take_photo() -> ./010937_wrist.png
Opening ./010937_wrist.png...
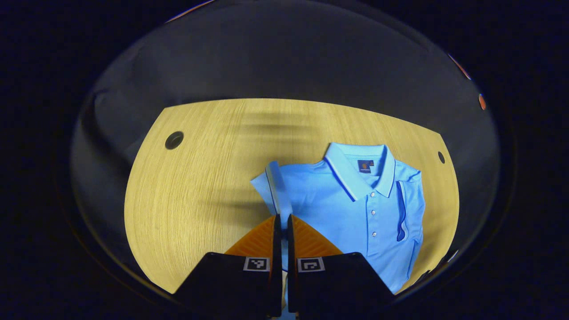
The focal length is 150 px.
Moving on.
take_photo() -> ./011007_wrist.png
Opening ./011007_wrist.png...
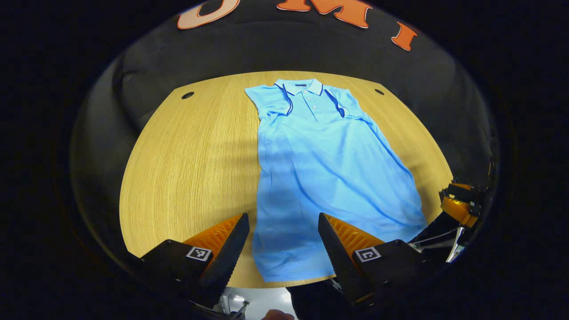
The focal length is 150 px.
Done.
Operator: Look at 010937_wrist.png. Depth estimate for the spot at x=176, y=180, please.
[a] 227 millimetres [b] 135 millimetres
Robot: a
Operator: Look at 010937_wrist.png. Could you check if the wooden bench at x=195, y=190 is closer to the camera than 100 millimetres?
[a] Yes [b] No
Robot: b
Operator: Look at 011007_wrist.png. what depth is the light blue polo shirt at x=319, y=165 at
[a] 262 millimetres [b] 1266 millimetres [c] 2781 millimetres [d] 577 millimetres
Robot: a
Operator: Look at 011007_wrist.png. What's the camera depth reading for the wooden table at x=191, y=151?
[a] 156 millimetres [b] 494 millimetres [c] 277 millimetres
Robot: c
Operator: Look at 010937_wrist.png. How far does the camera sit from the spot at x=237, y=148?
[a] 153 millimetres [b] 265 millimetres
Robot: b
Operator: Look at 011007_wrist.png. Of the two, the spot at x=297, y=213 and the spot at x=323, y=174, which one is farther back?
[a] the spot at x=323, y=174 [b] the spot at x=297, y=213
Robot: a
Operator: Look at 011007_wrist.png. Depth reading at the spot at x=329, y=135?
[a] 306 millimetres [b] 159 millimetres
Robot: a
